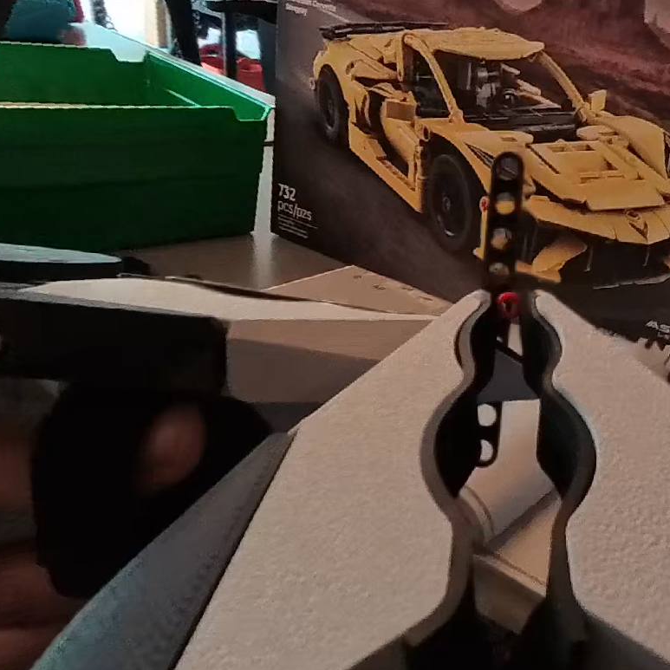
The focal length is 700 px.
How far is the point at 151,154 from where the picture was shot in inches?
20.94

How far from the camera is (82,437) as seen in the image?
14.6 centimetres

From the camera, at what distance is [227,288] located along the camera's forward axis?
19.1 cm

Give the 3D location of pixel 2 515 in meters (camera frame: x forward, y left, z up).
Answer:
(0.173, 0.067, -0.040)

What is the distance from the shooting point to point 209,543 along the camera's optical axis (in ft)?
0.28

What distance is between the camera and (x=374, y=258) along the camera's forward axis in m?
0.55

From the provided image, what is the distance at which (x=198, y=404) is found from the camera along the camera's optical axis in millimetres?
149

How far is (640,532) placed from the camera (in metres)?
0.07

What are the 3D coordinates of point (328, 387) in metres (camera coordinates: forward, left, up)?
(0.142, -0.001, -0.010)

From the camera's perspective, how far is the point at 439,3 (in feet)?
1.48

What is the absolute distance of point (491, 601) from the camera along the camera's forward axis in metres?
0.27
